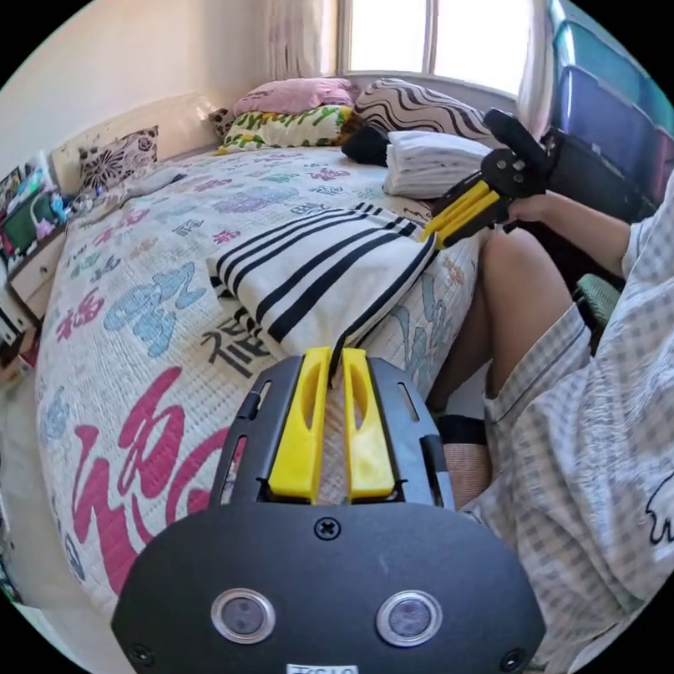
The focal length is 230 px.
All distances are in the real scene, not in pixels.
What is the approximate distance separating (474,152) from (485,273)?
314 millimetres

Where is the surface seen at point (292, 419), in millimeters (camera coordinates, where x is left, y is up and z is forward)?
(16, -30, 81)

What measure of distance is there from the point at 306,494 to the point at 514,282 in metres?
0.468

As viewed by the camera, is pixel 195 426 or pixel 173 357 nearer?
pixel 195 426

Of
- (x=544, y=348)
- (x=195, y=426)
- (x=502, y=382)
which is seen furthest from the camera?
(x=502, y=382)

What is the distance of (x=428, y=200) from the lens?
0.533 m

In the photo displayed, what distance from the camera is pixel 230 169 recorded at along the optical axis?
0.793m

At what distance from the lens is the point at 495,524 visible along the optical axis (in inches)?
7.89

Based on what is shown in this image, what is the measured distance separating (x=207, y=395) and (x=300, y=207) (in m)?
0.432

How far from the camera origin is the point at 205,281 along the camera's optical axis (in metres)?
0.304

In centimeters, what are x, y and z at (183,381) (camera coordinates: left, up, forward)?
(15.1, -4.3, 19.9)

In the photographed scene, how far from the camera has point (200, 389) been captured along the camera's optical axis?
0.635 ft

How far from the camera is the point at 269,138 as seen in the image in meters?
1.205

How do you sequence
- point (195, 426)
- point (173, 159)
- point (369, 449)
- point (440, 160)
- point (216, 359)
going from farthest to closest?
1. point (173, 159)
2. point (440, 160)
3. point (216, 359)
4. point (195, 426)
5. point (369, 449)

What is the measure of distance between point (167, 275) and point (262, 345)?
0.252 meters

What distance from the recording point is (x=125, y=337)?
0.771ft

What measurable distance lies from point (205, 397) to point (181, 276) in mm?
237

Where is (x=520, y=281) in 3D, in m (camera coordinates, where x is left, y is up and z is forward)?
(-0.333, 0.104, 0.343)

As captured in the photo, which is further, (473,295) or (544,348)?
(473,295)

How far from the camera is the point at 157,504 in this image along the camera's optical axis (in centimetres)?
11.6

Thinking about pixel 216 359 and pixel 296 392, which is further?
pixel 216 359

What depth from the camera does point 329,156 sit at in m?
0.859

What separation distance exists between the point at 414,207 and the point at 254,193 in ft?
1.342
